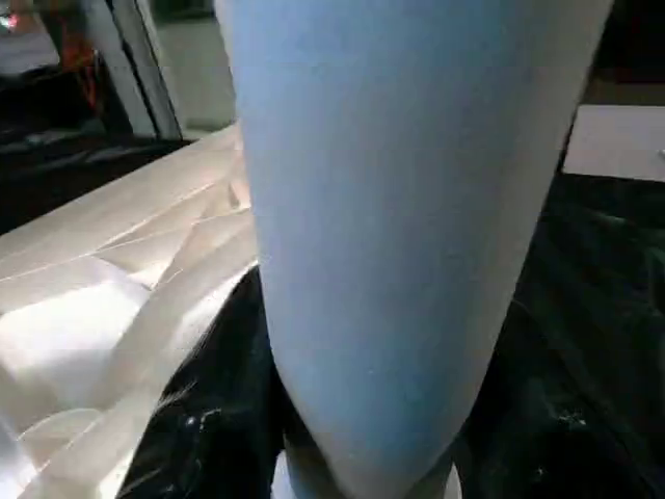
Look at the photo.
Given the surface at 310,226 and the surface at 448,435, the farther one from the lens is the surface at 448,435.
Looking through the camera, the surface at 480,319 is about 0.06 metres away.
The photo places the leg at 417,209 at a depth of 0.05 metres.
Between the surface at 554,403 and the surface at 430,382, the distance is 0.02 metres.
